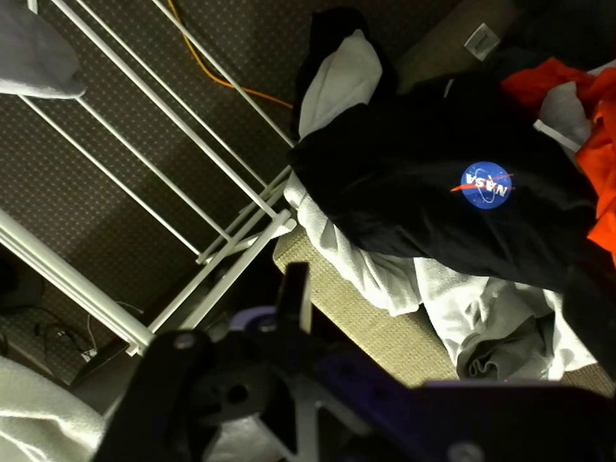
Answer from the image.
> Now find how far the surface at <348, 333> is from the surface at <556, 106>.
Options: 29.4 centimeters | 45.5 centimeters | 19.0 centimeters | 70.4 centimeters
45.5 centimeters
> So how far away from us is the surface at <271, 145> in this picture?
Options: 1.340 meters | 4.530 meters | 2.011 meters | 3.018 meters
1.340 meters
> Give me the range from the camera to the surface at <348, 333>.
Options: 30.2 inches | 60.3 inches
30.2 inches
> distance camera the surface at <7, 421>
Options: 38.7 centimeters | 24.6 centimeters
38.7 centimeters
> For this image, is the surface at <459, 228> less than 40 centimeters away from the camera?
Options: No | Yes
No
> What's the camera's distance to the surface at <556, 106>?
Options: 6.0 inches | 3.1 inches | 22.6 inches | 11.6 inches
22.6 inches
